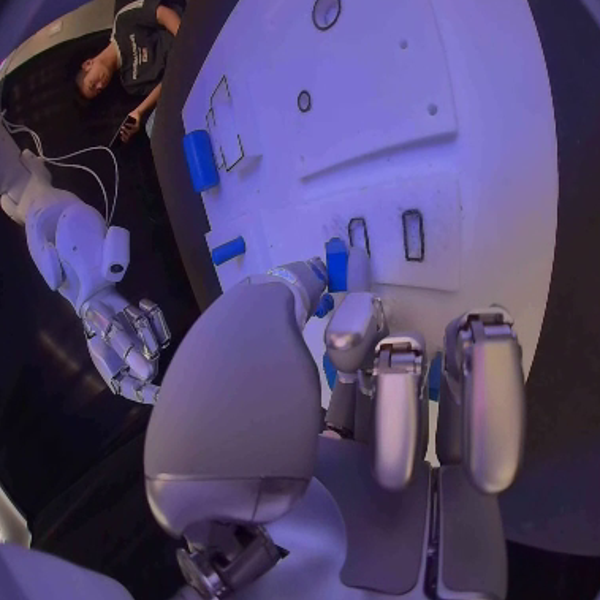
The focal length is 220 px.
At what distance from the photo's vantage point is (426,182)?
9.2 cm

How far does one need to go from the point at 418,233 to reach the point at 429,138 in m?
0.041

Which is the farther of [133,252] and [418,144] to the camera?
[133,252]

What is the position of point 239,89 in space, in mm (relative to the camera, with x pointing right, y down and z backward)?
(-54, -146, -149)

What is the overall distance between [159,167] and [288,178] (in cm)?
49.9

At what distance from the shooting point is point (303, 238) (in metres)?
0.173

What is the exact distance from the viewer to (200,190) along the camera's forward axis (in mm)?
237

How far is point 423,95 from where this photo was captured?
0.244 ft

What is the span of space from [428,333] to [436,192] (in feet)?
0.241

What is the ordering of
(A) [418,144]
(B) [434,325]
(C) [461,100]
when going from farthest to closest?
(B) [434,325]
(A) [418,144]
(C) [461,100]

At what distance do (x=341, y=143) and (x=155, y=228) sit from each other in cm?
104.3

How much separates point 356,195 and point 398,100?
0.167 feet

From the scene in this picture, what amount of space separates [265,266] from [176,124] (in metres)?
0.300

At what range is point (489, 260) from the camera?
83mm

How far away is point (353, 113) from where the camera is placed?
4.02 inches

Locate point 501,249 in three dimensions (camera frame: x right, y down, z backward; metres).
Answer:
(0.100, -0.022, -0.077)

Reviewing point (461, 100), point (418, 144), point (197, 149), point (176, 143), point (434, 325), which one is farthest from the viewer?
point (176, 143)

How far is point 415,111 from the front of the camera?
0.263ft

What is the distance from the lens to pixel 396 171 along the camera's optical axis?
10.5cm

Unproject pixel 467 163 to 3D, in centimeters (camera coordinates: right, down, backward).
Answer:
(8.0, -5.5, -7.6)

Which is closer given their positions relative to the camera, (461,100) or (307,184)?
(461,100)

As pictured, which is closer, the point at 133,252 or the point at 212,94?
the point at 212,94

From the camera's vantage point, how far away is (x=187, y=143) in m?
0.211
